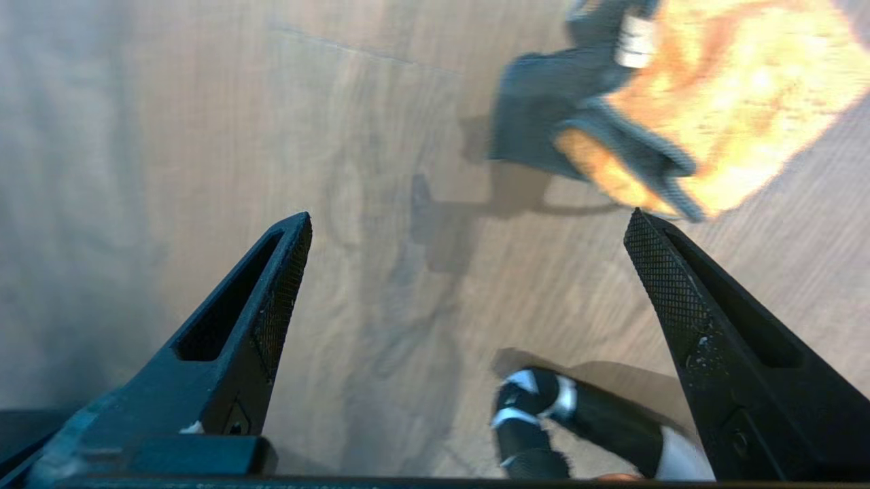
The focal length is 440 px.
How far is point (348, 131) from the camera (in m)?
0.301
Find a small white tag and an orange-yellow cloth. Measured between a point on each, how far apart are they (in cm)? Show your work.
Small white tag: pixel (639, 39), depth ≈ 20.3 cm
Orange-yellow cloth: pixel (753, 75), depth ≈ 18.5 cm
Gap across the image ≈ 4.8 cm
Depth gap = 20.3 − 18.5 = 1.8 cm
Straight-line distance = √(gap across the image² + depth gap²) = √(4.8² + 1.8²) = 5.1 cm
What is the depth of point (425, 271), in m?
0.330
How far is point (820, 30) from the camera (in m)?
0.180
